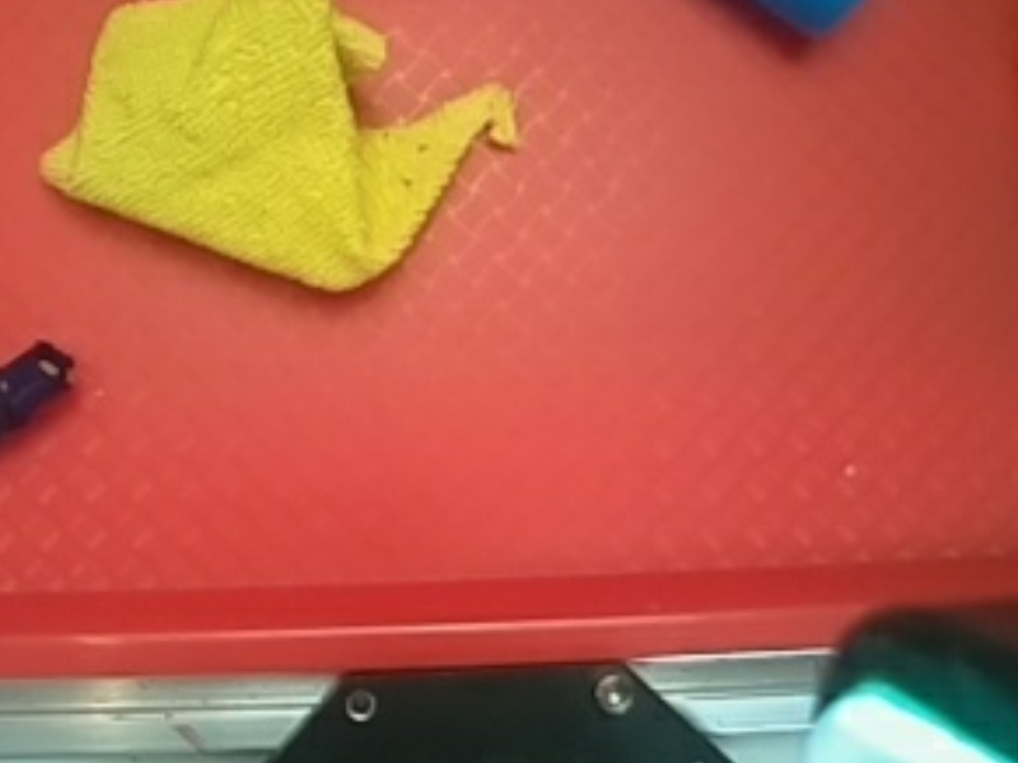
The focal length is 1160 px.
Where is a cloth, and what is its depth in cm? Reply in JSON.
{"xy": [257, 120], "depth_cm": 24.6}
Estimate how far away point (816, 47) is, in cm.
28.8
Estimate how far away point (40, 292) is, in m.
0.28
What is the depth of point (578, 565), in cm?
28.2
